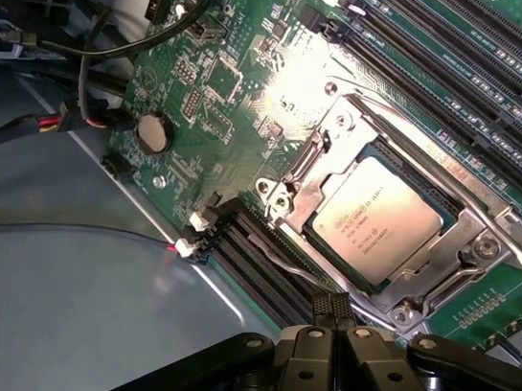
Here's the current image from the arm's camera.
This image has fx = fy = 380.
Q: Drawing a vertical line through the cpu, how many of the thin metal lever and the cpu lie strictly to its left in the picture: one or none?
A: None
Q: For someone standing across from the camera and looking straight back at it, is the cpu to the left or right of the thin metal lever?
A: Right
